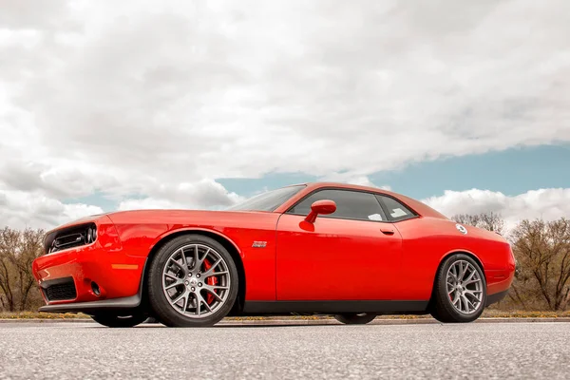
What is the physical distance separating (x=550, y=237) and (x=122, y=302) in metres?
40.9

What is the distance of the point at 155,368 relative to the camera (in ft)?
8.18

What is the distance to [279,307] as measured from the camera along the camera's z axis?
5.80 m

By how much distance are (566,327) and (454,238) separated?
1781 mm

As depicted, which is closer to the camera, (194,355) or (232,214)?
(194,355)

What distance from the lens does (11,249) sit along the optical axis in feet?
129

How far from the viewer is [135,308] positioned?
5.34 metres

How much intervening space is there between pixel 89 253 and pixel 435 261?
3.62 meters

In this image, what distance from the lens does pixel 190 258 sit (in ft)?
17.9

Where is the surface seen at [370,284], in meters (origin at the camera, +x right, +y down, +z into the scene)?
(0.86, 0.95, 6.32)

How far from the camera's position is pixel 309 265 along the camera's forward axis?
5.95 m

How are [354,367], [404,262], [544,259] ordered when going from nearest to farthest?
1. [354,367]
2. [404,262]
3. [544,259]

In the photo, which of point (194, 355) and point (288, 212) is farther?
point (288, 212)

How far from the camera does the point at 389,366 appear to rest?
2529mm

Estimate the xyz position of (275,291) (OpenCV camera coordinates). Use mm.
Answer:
(-83, 931, 5758)

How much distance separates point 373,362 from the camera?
2639mm

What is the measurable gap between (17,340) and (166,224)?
191cm

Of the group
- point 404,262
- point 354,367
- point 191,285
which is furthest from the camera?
point 404,262

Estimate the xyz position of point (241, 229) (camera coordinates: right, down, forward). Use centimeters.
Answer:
(-39, 36, 567)

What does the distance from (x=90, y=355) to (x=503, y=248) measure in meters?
5.84

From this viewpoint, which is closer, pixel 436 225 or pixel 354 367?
pixel 354 367

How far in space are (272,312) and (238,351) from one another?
269 centimetres

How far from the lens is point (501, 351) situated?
3000 millimetres
